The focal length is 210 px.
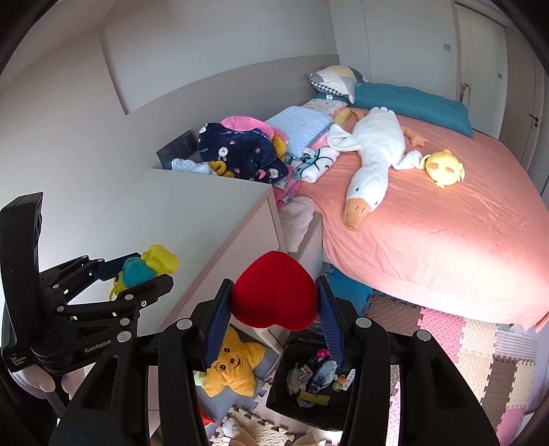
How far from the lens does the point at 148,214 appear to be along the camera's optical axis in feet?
1.395

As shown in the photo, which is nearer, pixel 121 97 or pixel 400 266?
pixel 121 97

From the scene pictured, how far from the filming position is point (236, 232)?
1.139 ft

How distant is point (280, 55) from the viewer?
101.4 cm

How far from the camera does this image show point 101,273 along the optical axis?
15.2cm

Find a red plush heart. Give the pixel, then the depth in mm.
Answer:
[275,290], 105 mm

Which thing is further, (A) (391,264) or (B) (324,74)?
(B) (324,74)

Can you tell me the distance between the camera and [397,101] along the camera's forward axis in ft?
3.981

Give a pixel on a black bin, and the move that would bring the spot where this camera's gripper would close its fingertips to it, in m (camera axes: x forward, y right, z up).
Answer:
(275, 398), offset (0.406, 0.000, -0.520)

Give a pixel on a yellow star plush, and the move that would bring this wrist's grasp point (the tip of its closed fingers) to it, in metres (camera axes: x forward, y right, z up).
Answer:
(233, 364), offset (0.615, -0.172, -0.524)

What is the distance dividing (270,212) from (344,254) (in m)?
0.521

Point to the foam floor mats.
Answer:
[480,350]

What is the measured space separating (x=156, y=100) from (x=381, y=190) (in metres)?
0.836

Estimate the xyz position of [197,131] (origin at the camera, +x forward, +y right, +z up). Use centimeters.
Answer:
(73.9, -30.9, 39.5)

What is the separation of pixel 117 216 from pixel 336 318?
59.5 centimetres

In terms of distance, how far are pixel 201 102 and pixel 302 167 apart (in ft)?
1.635

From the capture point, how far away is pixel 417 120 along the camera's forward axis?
1.183m

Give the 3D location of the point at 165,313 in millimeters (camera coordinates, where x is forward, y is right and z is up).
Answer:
(253, -153, -117)

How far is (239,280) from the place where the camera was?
0.361ft

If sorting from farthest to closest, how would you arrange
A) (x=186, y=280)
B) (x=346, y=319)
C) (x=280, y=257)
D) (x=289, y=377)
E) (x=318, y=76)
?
(x=318, y=76), (x=289, y=377), (x=186, y=280), (x=280, y=257), (x=346, y=319)

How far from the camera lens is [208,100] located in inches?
28.60
